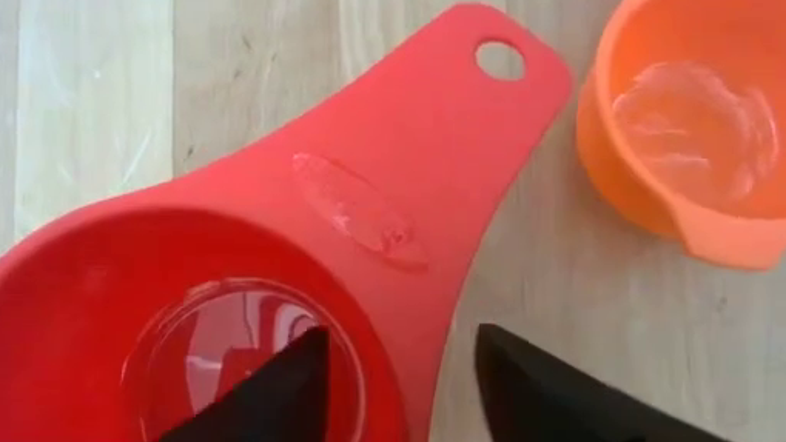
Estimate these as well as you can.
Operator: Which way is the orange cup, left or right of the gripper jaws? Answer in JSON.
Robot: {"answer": "right"}
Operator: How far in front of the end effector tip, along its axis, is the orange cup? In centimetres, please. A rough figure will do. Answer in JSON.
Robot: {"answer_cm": 3}
